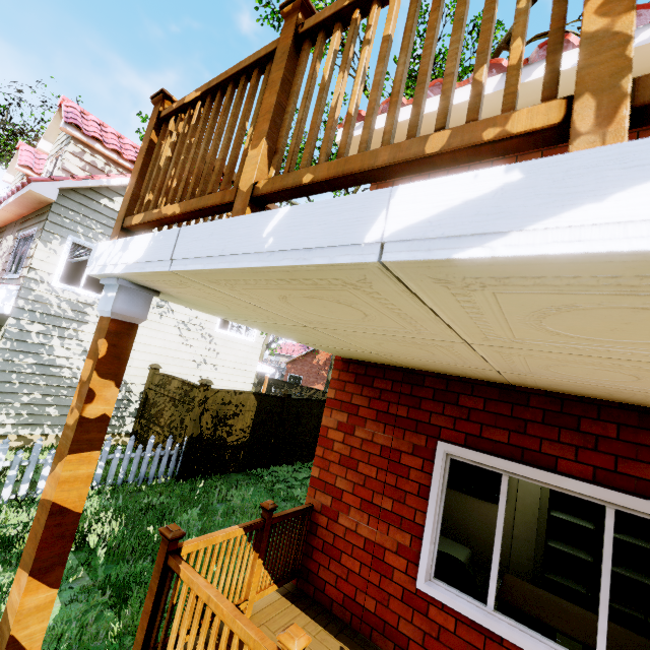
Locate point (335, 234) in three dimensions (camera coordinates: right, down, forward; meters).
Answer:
(0.03, -0.25, 0.90)

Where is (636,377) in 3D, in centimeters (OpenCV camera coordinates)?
(147, 25, 153)

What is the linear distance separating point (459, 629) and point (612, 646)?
1.24 meters

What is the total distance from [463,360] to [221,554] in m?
2.76

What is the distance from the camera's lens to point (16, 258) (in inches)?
356

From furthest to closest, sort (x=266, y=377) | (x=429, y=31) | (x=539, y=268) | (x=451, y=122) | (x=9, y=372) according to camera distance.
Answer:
(x=266, y=377)
(x=9, y=372)
(x=451, y=122)
(x=429, y=31)
(x=539, y=268)

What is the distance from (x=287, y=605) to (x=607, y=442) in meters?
3.56

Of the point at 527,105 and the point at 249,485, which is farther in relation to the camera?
the point at 249,485

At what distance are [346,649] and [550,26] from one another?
14.9 feet

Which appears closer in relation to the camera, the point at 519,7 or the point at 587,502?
the point at 519,7

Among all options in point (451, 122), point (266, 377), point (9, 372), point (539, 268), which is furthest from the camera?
point (266, 377)

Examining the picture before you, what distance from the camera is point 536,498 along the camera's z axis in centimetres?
508

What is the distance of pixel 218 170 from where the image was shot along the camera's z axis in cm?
154

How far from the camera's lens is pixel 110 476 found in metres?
6.93

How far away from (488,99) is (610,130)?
3.66 meters

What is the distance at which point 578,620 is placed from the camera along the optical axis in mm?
3029

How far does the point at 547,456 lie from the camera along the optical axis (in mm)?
2873

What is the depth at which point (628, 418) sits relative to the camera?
264cm

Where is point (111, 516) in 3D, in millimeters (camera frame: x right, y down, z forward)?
(-3700, 3313, 5625)

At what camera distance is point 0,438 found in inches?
304

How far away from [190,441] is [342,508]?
5.76m

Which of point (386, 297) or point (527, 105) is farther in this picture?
point (527, 105)

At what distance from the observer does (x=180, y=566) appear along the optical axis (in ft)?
7.86
